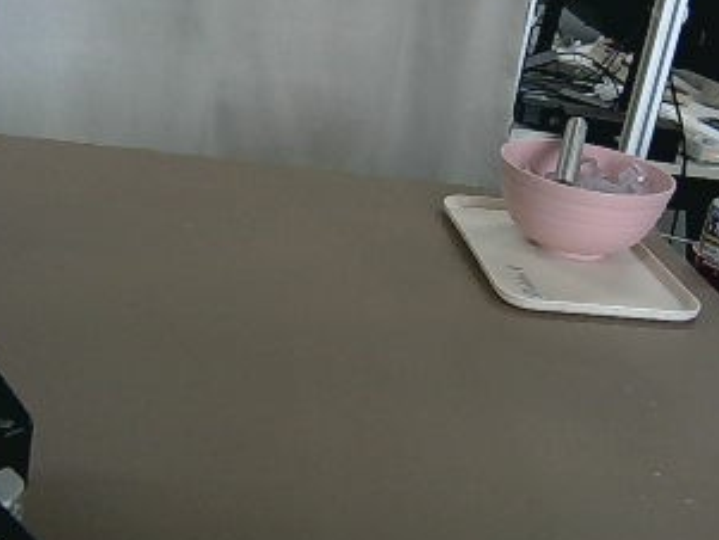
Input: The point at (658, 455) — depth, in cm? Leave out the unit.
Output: 86.4
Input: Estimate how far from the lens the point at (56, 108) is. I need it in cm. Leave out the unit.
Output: 195.8
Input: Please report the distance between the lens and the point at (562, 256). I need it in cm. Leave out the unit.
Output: 122.4
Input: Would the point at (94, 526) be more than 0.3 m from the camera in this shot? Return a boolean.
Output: true
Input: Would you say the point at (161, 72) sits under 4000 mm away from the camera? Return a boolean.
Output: true
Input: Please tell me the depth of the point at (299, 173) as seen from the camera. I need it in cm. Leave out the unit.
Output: 138.5
